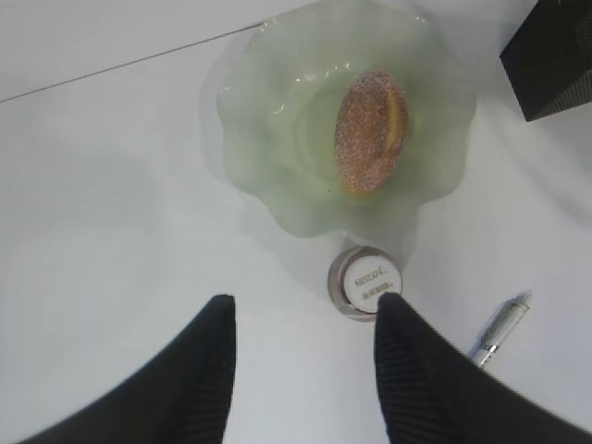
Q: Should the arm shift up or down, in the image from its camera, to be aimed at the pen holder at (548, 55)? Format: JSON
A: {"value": "up"}
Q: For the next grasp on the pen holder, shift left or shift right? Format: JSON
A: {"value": "right"}
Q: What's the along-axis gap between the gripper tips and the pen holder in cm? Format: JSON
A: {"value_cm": 28.2}
